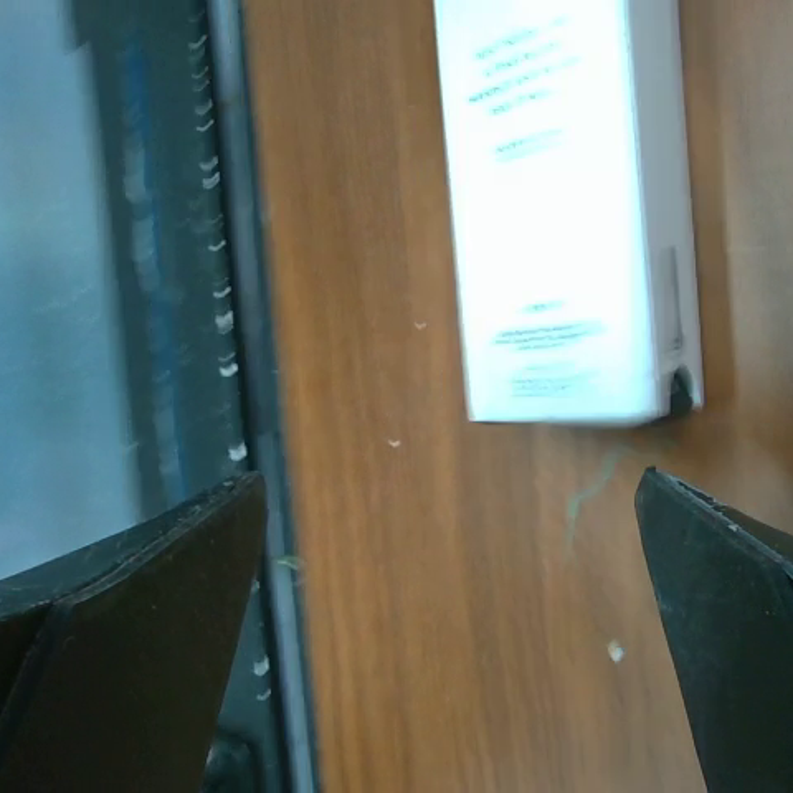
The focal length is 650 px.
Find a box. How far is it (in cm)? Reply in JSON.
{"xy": [562, 90], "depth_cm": 16.1}
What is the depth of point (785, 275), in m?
0.167
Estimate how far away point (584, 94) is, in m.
0.158
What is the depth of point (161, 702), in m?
0.097
